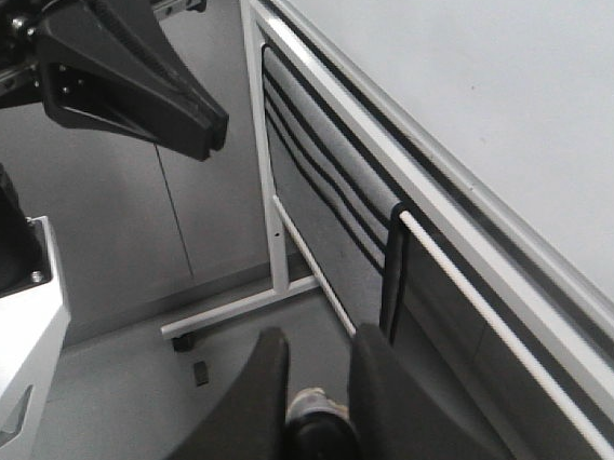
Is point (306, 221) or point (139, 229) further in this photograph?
point (139, 229)

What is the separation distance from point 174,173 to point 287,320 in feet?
1.57

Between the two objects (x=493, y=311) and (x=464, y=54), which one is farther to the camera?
(x=493, y=311)

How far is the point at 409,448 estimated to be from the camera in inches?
2.72

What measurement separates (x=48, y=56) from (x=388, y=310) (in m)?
0.50

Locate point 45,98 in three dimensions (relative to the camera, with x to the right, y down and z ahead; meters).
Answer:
(-0.109, -0.055, 0.226)

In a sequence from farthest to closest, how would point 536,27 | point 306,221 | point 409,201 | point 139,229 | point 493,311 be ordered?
1. point 139,229
2. point 306,221
3. point 409,201
4. point 493,311
5. point 536,27

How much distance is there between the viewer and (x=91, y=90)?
229mm

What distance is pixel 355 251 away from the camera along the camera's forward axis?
663 mm

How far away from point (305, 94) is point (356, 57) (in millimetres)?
180

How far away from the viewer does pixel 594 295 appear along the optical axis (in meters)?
0.31

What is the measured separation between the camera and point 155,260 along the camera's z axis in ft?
3.75

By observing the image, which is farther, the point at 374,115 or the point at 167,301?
the point at 167,301

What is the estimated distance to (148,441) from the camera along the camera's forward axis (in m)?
1.10

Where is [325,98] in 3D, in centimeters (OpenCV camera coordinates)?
(2.2, -15.1, 60.8)

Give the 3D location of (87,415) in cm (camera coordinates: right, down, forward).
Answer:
(-46.3, 39.1, 114.6)

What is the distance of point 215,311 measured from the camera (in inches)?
48.76

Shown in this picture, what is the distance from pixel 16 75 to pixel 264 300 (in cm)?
107.5

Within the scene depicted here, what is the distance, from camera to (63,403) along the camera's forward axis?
3.825ft

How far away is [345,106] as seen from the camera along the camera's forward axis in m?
0.56

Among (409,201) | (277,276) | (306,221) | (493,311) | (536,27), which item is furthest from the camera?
(277,276)

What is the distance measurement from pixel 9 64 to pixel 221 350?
1.08m

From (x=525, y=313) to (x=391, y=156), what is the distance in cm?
19.5
